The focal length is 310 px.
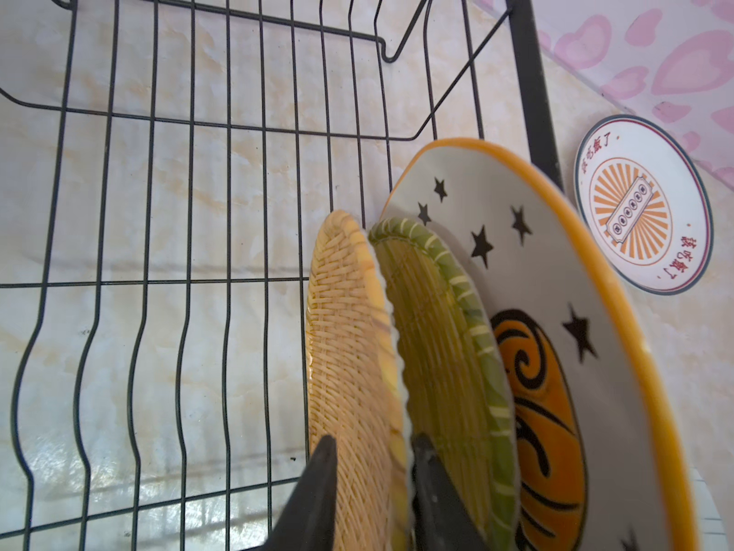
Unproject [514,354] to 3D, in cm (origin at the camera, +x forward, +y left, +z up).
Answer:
(10.4, -5.0, -2.5)

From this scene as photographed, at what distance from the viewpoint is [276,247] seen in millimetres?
256

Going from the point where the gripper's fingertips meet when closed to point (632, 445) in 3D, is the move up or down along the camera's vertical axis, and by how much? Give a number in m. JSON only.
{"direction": "up", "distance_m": 0.020}

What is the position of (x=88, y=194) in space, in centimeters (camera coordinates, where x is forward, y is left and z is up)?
(22.9, 20.3, 5.5)

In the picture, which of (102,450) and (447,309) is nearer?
(447,309)

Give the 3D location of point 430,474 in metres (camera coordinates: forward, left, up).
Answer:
(0.074, -0.015, -0.045)

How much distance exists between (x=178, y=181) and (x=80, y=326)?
0.117m

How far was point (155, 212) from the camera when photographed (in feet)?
0.779

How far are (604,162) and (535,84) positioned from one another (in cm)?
28.5

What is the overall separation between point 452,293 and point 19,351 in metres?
0.278

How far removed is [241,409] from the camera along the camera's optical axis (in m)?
0.232

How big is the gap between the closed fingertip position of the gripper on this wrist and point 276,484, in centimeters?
17.6

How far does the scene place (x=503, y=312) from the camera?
0.109 metres

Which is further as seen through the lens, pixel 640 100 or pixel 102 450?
pixel 640 100

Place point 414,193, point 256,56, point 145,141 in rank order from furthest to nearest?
point 256,56 > point 145,141 > point 414,193

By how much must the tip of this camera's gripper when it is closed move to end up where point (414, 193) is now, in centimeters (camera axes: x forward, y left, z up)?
(7.3, -2.5, 9.2)

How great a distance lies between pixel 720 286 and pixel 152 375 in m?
0.621

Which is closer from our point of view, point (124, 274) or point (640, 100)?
point (124, 274)

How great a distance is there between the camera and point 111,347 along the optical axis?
0.713 feet

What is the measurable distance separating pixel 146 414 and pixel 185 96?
232 millimetres

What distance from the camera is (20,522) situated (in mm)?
192

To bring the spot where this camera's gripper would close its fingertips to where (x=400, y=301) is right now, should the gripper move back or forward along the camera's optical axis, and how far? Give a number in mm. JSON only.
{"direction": "forward", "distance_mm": 53}

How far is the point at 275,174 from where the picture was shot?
0.264 metres

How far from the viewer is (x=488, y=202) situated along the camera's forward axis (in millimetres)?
107

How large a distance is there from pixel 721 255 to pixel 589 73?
0.920ft

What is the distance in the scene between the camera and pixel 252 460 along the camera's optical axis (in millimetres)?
228

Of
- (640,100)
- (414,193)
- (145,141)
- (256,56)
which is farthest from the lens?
(640,100)
